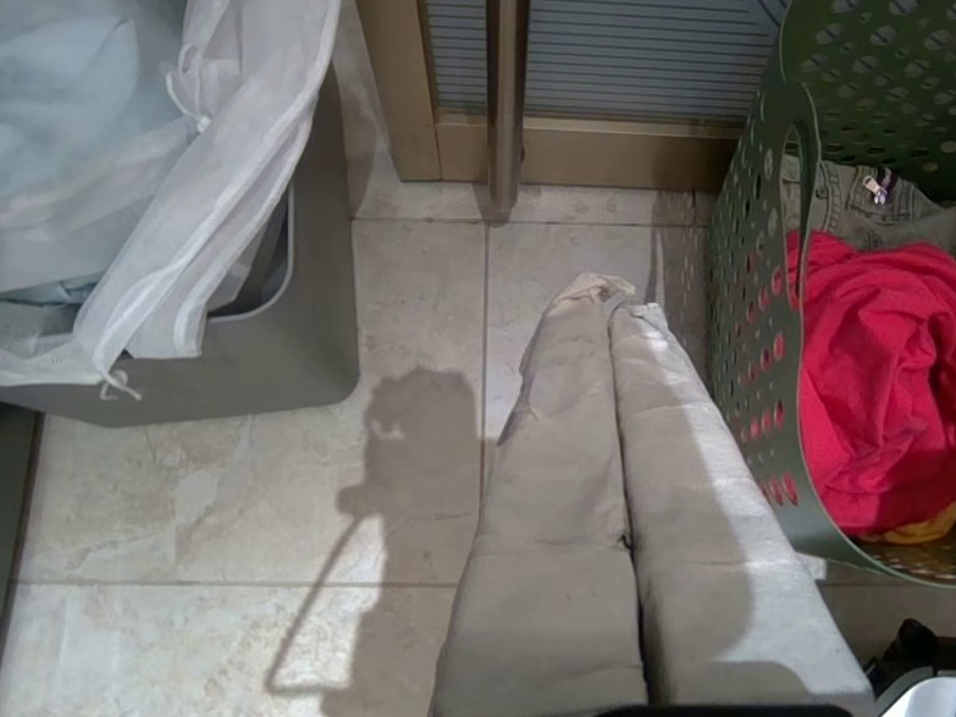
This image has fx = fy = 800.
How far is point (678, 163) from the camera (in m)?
0.763
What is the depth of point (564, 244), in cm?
81.4
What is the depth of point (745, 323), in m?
0.566
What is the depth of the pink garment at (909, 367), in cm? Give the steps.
True span: about 21.2 cm
Opposite edges: (901, 526), (916, 243)
Span in pixels = sqrt((916 - 901)^2 + (526 - 243)^2) = 283 px
Depth = focal length * true span / span in pixels = 800 * 21.2 / 283 = 59.9 cm
